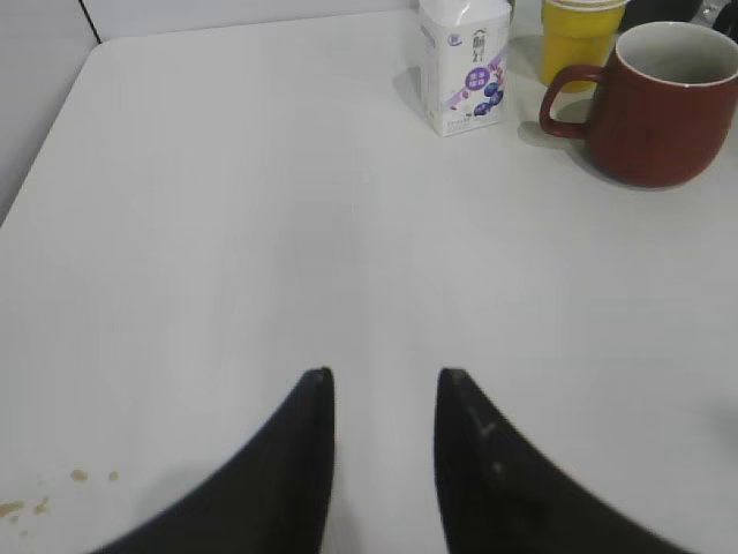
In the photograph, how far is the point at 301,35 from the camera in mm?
584

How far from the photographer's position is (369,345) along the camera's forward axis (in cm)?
32.9

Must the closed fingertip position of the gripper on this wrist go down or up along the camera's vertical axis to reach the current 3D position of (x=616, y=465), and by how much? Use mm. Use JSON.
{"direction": "down", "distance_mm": 64}

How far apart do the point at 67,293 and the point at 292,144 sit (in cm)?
19.9

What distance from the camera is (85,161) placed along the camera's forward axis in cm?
47.0

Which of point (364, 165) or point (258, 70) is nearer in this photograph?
point (364, 165)

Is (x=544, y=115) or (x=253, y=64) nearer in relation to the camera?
(x=544, y=115)

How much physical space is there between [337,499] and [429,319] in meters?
0.114

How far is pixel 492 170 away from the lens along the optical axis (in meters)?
0.424

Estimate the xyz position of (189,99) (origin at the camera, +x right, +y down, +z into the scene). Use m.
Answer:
(-0.163, -0.144, 0.520)

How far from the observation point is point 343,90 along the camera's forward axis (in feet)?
1.678

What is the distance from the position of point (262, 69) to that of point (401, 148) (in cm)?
18.5

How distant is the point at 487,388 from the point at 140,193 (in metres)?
0.298

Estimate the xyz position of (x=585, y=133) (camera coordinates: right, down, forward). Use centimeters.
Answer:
(15.6, -9.0, 41.1)

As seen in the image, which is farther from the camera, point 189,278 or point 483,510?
point 189,278

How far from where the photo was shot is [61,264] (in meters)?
0.392

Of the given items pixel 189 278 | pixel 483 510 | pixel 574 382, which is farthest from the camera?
pixel 189 278

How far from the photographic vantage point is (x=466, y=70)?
0.415 metres

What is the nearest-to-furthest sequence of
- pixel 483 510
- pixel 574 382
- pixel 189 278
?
pixel 483 510, pixel 574 382, pixel 189 278

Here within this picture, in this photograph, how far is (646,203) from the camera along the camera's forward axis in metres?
0.387

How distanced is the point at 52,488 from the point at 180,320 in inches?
4.31

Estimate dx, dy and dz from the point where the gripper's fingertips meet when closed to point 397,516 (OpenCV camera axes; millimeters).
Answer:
(10, 85, 146)

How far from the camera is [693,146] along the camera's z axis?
36.0 cm

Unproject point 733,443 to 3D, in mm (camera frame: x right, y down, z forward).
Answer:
(176, 90, 276)

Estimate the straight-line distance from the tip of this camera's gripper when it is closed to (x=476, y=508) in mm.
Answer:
43

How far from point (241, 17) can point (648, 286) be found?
488mm

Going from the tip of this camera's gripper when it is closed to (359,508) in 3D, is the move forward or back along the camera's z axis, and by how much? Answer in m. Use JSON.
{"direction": "forward", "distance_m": 0.150}
